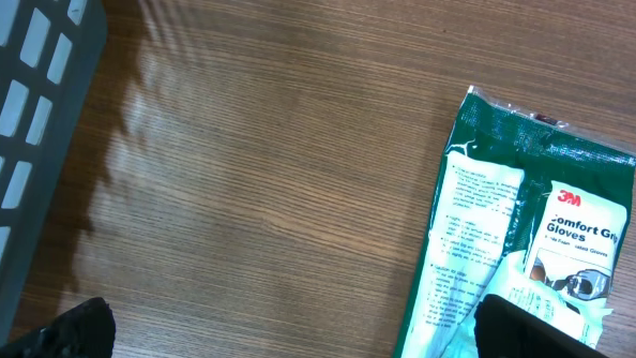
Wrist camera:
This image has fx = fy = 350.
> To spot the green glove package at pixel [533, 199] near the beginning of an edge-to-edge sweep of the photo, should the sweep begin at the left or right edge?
Right
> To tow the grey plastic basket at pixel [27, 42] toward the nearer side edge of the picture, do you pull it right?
No
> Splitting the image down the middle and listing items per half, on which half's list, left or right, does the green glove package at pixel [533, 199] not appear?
Left
